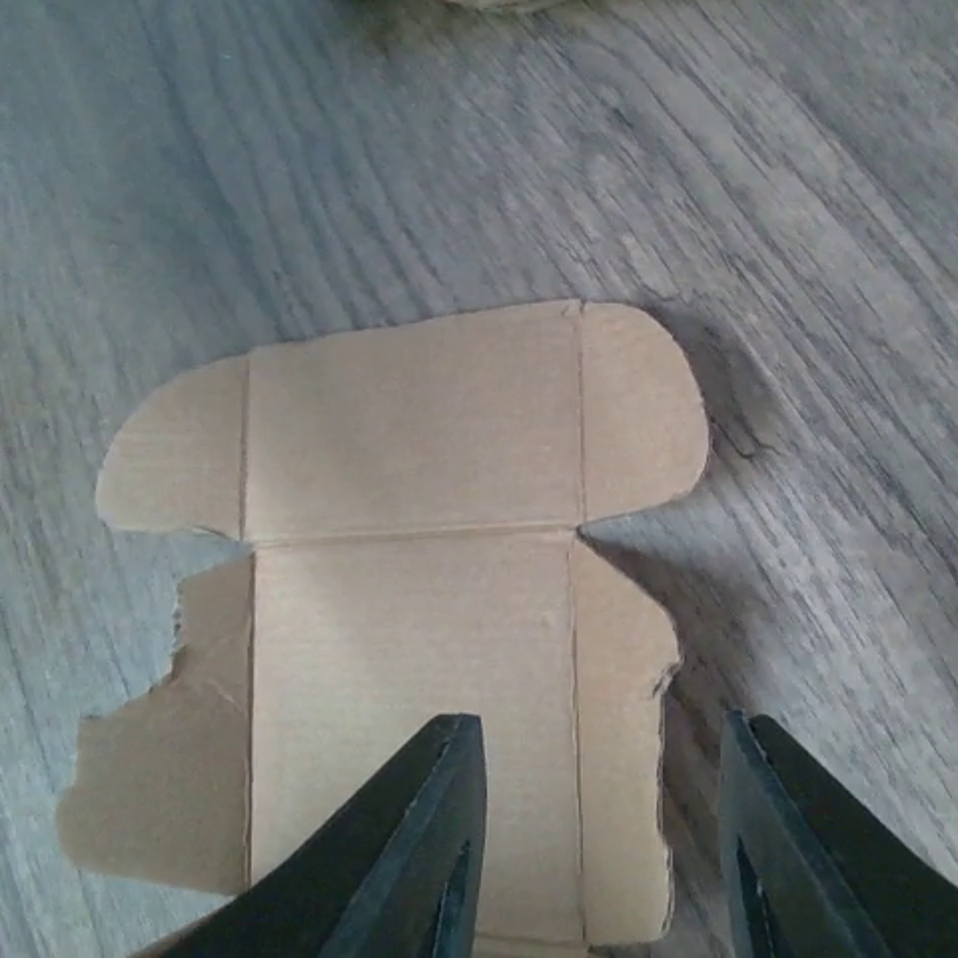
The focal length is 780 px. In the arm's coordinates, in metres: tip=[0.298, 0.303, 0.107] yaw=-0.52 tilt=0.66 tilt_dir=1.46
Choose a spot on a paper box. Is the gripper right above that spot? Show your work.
Paper box: pixel (408, 474)
Spot straight below the gripper: (716, 687)
Offset right in the image ≈ -0.084 m
Offset up in the image ≈ 0.054 m
Image right, in the arm's axes = (cos(yaw), sin(yaw)) = (cos(-0.52), sin(-0.52)) = (0.868, -0.497)
Image up, in the arm's axes = (-sin(yaw), cos(yaw)) = (0.497, 0.868)
Move = offset right * image right + offset up * image up = -0.084 * (0.868, -0.497) + 0.054 * (0.497, 0.868) = (-0.046, 0.089) m
Target = tip + move = (0.298, 0.303) + (-0.046, 0.089) = (0.252, 0.392) m
Length of the move = sqrt((-0.046)^2 + 0.089^2) = 0.100 m
Lined up (within 0.02 m)? 0.100 >= 0.02, so no
